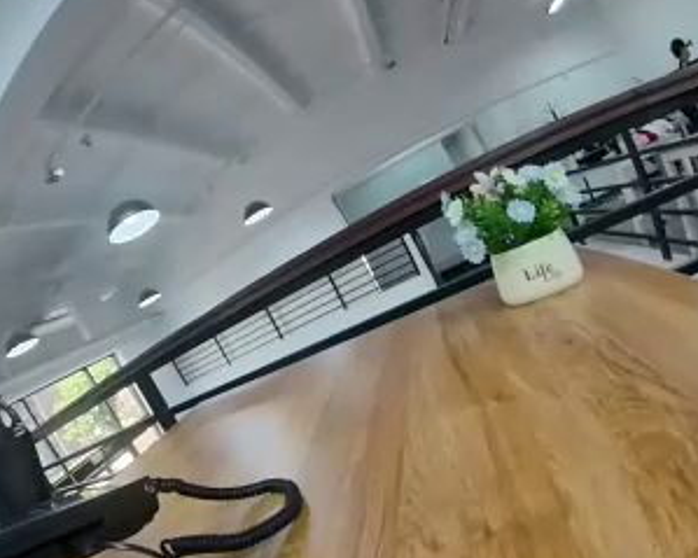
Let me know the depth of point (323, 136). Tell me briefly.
About 573.2 centimetres.
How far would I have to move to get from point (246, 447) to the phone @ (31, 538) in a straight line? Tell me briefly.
About 37.1 centimetres.
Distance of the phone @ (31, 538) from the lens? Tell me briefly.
It's about 11.4 centimetres away.
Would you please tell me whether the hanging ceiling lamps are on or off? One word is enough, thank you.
On
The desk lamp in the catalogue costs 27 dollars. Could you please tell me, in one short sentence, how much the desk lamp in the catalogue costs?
The desk lamp in the catalogue costs 27 dollars.
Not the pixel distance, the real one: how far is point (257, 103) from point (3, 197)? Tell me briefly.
Best guess: 352.2 centimetres.
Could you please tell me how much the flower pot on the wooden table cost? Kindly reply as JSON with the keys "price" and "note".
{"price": null, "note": "Sorry, I can't tell the price of the flower pot from the photo."}
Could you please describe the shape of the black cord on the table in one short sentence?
The black cord is coiled like a spring and bends in a curve.
